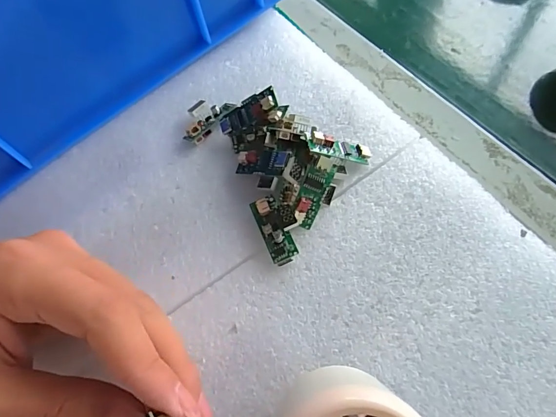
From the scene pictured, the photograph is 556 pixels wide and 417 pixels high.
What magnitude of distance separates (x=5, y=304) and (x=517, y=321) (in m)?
0.21

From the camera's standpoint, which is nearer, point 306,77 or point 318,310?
point 318,310

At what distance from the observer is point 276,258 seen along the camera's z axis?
200 mm

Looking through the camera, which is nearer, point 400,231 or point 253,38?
point 400,231

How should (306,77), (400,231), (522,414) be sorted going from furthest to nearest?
(306,77) > (400,231) > (522,414)

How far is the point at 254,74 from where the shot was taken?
0.27 m

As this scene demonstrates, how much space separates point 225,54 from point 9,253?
0.20 m

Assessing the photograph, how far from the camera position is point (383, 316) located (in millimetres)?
188

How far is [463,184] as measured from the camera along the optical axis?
0.698ft

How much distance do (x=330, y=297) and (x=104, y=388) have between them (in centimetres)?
10.6

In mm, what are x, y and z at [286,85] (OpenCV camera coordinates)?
(6, -83, 260)

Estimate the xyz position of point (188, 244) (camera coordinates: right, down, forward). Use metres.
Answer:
(-0.049, 0.020, 0.214)

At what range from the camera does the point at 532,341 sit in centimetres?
17.8

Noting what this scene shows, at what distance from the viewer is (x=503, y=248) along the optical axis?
198mm

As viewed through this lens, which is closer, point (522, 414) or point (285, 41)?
point (522, 414)

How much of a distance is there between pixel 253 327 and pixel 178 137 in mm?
129

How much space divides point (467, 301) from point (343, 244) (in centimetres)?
6.5

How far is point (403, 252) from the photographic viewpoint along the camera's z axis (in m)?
0.20

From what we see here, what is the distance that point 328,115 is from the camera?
0.24 metres

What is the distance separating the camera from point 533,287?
188 mm

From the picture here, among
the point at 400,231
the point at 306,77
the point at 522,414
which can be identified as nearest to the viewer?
the point at 522,414

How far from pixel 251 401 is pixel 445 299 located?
0.342 feet

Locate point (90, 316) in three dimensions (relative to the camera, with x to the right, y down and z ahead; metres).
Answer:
(-0.064, 0.037, 0.132)
